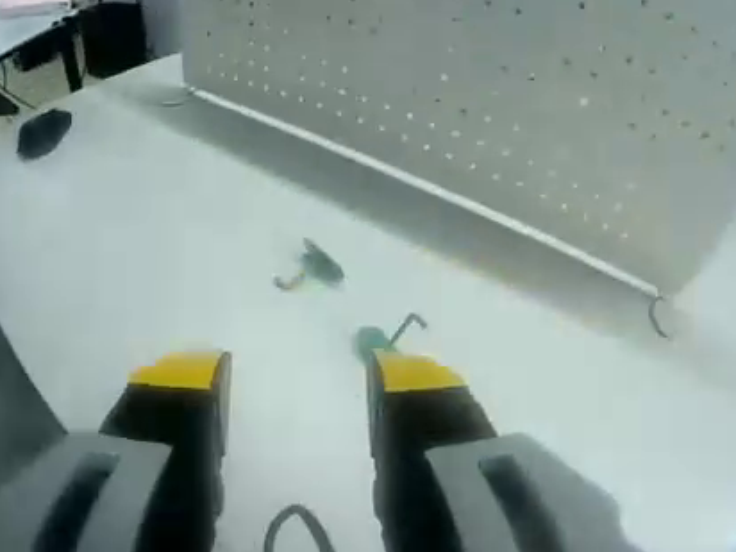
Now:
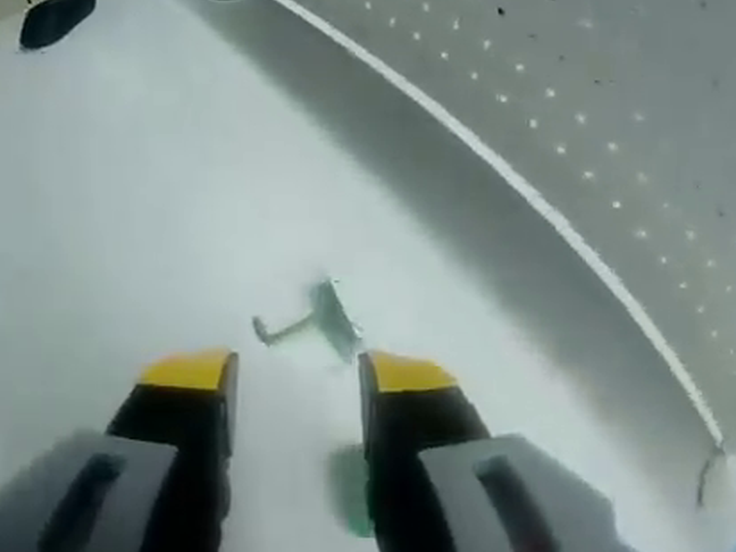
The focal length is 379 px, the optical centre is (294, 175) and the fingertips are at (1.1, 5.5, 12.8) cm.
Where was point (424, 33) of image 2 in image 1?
[339, 107]
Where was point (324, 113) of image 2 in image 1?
[275, 169]
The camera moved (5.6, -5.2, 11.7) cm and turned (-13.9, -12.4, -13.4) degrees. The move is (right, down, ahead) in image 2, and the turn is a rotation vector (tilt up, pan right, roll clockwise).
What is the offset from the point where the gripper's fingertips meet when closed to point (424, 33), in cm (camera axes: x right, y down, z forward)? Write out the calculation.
Same point in image 1: (339, 107)
Lens distortion: too large to triangulate
Estimated depth: about 24.4 cm
Right of the camera: about 9.2 cm
Down from the camera: about -10.2 cm
From the fingertips = (right, down, depth) - fingertips = (9.2, -10.2, 24.4) - (1.1, 5.5, 12.8) = (8.1, -15.7, 11.6) cm
Between the fingers? no
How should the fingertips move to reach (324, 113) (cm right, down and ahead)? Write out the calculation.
Same point in image 1: (275, 169)
Lens distortion: small
Corrected for the turn = (275, 169) rotated by (13.9, 12.4, 13.4) degrees = (371, 80)
Shift in x = 371 - 324 = 47 px
Pixels from centre = 371 - 294 = 77 px
Depth = (focal length * move right - pixels from centre * move ahead) / shift = (379 * 5.6 - 77 * 11.7) / 47 = (2122.4 - 900.9) / 47 = 1221.5 / 47 = 26.0 cm
Right of the camera = (x - centre x) * depth / focal length = (324 - 294) * 26.0 / 379 = 2.1 cm
Down from the camera = (y - centre y) * depth / focal length = (113 - 175) * 26.0 / 379 = -4.3 cm
From the fingertips = (right, down, depth) - fingertips = (2.1, -4.3, 26.0) - (1.1, 5.5, 12.8) = (1.0, -9.8, 13.2) cm
Between the fingers? no
